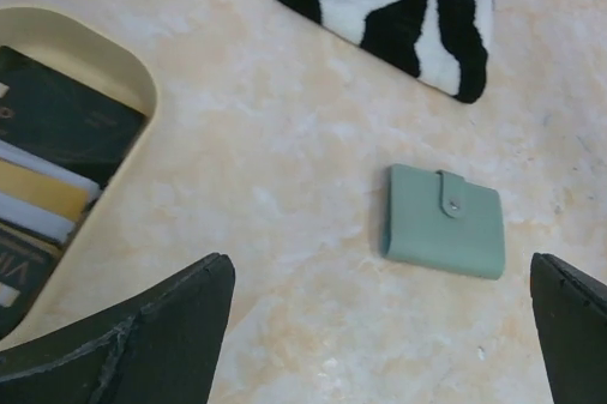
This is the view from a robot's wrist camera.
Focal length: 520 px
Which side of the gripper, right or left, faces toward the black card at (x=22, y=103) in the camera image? left
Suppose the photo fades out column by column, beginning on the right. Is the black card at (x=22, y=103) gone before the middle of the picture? no
